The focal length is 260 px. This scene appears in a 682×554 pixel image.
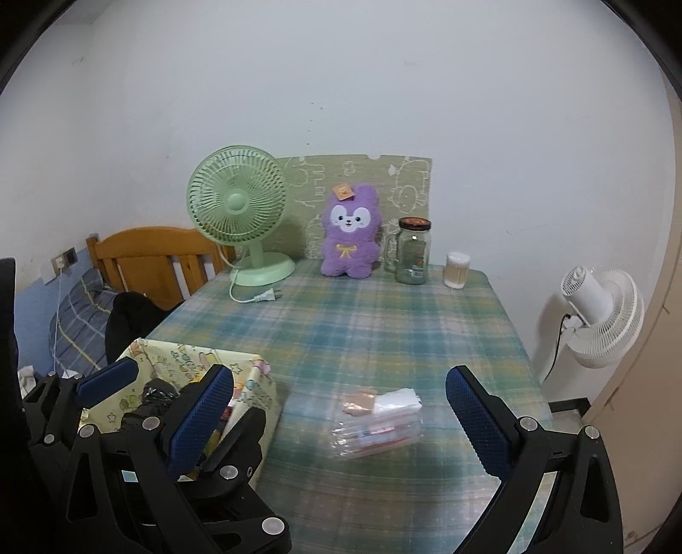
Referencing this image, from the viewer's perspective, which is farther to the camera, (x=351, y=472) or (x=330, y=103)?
(x=330, y=103)

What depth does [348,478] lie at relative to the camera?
224mm

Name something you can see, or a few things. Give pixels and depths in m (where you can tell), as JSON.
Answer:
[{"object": "purple plush toy", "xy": [351, 232], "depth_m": 0.578}, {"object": "glass jar", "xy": [412, 252]}, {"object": "clear tissue pack", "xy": [377, 420]}, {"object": "green fan", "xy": [239, 213], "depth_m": 0.477}, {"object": "bare tablecloth", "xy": [384, 333], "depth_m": 0.438}]

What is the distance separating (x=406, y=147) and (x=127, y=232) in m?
1.05

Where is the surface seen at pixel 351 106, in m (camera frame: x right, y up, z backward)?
(0.029, 0.448, -0.515)

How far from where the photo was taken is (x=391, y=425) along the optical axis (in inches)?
10.82

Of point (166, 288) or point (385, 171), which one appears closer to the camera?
point (385, 171)

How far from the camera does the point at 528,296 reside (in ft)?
2.13

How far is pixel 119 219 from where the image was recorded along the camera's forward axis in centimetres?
79.2

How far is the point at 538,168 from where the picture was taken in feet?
1.57

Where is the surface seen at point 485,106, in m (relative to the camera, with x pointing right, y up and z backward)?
(0.354, 0.451, -0.441)

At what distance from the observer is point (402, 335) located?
0.43m

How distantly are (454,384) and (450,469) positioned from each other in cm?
20.5

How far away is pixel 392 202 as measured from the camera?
61.9 centimetres

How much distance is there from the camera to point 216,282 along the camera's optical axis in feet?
2.06

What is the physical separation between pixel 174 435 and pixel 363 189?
0.62m

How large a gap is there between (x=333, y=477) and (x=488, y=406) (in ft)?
0.73

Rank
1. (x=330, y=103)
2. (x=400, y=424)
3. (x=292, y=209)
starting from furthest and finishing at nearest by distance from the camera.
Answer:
(x=292, y=209), (x=330, y=103), (x=400, y=424)
